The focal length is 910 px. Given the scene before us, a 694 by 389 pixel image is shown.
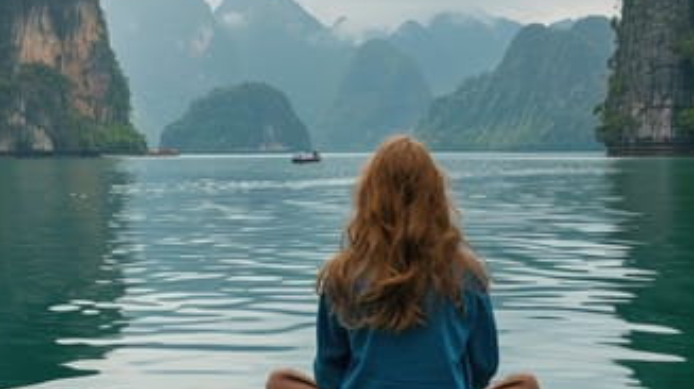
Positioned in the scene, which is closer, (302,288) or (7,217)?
(302,288)

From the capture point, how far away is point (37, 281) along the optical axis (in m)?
16.9

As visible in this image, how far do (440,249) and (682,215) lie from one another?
2633cm

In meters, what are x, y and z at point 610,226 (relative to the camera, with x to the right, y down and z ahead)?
(7.56, 0.91, 25.80)

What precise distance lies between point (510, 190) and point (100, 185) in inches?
974

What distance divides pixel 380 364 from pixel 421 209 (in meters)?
0.73

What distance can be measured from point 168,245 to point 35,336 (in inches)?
430

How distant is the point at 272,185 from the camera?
5830 centimetres

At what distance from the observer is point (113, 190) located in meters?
50.5

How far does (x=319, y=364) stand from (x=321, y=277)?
468 mm

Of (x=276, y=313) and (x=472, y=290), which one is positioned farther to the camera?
(x=276, y=313)

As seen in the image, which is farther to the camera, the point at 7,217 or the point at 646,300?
the point at 7,217

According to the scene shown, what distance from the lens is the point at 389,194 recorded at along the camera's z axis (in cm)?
404

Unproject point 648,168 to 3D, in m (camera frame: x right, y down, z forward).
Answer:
(24.63, -2.08, 73.33)

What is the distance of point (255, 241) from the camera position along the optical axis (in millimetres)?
23933

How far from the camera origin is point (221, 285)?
53.6 feet

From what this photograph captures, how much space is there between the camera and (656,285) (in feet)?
49.9

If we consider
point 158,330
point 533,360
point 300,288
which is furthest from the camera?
point 300,288

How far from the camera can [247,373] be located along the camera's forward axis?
32.8 ft

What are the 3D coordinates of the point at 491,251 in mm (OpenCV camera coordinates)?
(3275, 1300, 20511)

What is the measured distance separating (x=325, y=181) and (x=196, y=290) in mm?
49167

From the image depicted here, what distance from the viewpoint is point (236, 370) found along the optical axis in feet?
33.1

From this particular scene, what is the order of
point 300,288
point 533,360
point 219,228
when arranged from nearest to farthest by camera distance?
point 533,360, point 300,288, point 219,228
